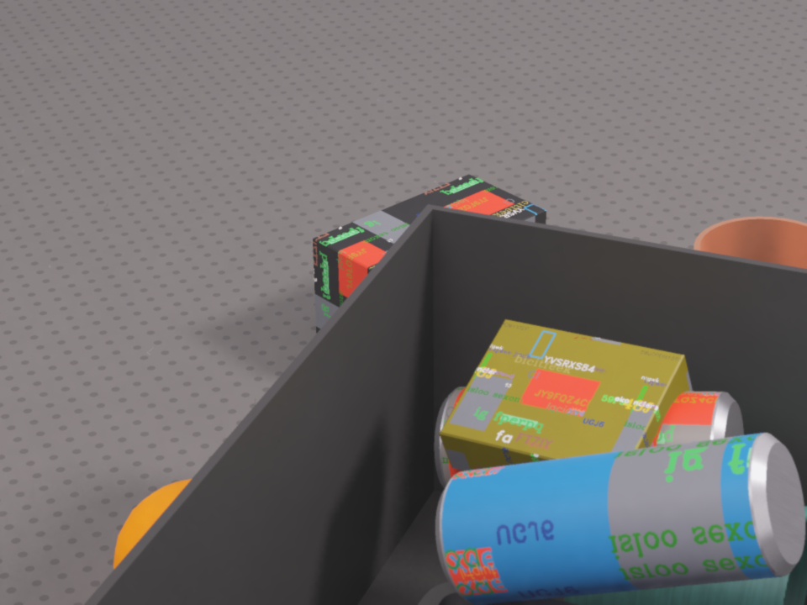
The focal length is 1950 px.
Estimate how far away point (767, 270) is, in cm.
89.9
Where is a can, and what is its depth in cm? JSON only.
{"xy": [623, 521], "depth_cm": 71.9}
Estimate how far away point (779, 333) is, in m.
0.912
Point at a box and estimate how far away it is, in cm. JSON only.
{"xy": [560, 398], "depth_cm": 86.6}
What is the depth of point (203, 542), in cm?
76.6
